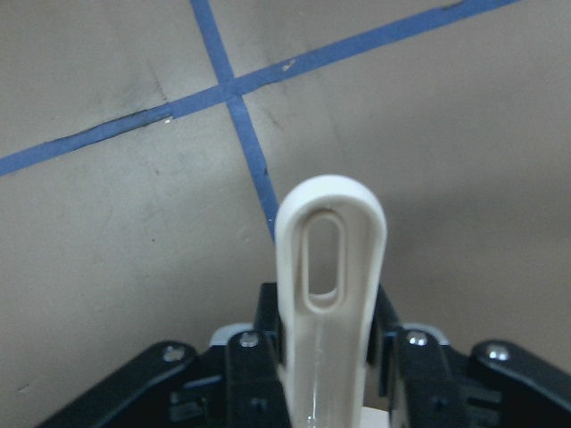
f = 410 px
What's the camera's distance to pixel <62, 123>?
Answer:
24.4 centimeters
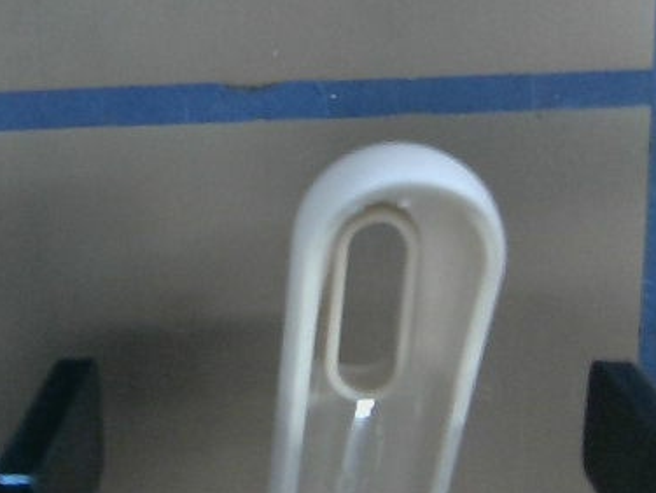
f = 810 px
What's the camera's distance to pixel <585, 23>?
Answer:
20.5 centimeters
